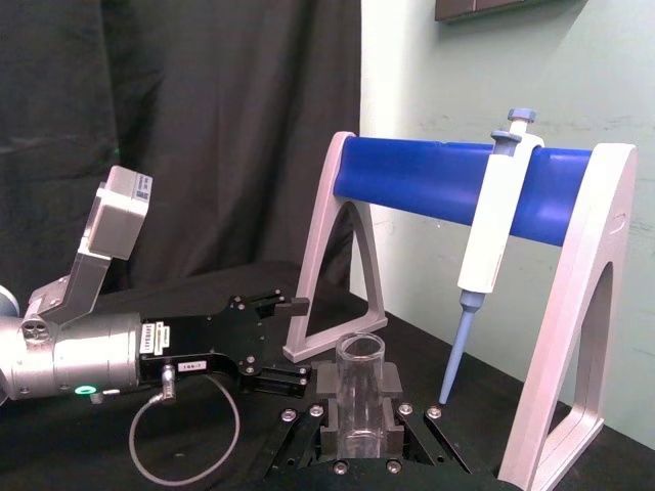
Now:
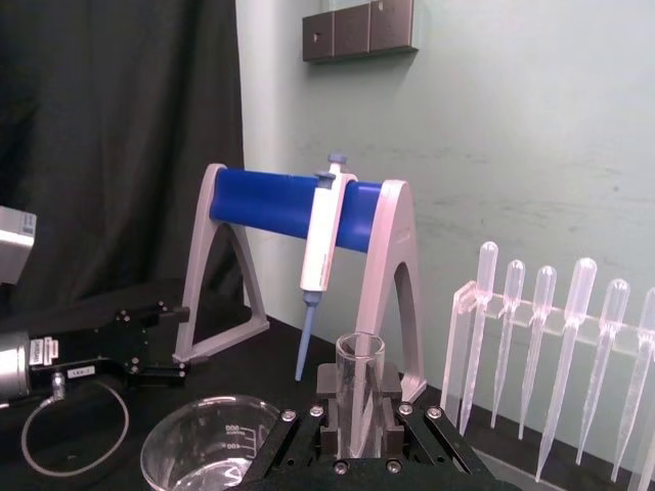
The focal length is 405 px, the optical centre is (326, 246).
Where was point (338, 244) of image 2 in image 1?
[513, 233]
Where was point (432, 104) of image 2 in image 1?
[609, 61]
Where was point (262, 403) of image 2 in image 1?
hidden
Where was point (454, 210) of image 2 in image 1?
hidden
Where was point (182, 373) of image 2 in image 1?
[303, 381]
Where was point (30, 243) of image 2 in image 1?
[143, 213]
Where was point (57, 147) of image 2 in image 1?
[177, 121]
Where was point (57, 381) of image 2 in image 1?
[167, 375]
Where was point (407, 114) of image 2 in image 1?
[570, 75]
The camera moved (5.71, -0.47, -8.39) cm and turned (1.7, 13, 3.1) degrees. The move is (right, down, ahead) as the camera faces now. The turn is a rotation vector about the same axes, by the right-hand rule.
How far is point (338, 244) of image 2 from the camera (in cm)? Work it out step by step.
Same point in image 1: (513, 233)
Lens distortion: small
Corrected for the turn = (513, 233) rotated by (-1.7, -13, -3.1) degrees = (410, 239)
Disparity in x = 410 − 338 = 72 px
Pixels from centre = 410 − 326 = 84 px
Depth = (focal length × move right − pixels from centre × move ahead) ÷ disparity = (405 × 5.71 − 84 × (-8.39)) ÷ 72 = (2312.55 − (-704.76)) ÷ 72 = 3017.31 ÷ 72 = 41.9 cm
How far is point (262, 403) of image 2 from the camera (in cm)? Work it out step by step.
Same point in image 1: hidden, so can't triangulate
Depth by eye ≈ 30.7 cm
